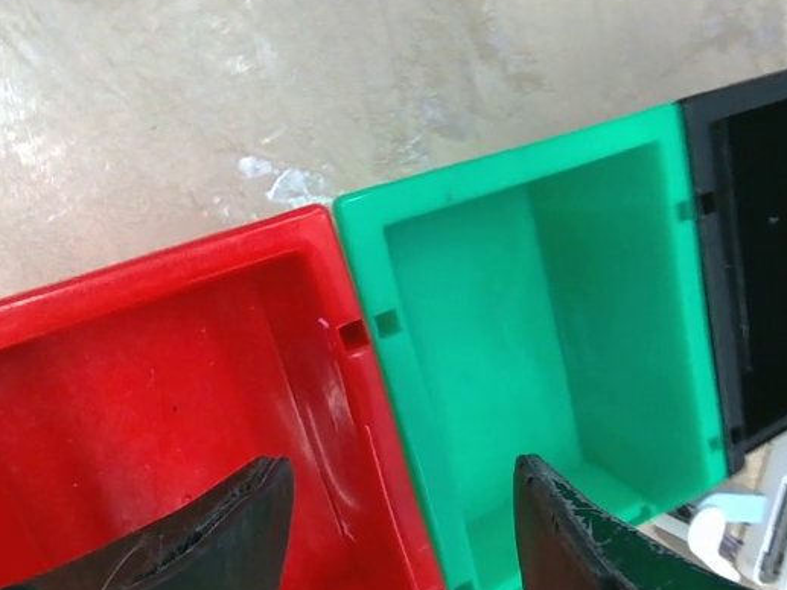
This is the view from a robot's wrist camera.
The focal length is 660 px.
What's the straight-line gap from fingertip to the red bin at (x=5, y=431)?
roughly 14 cm

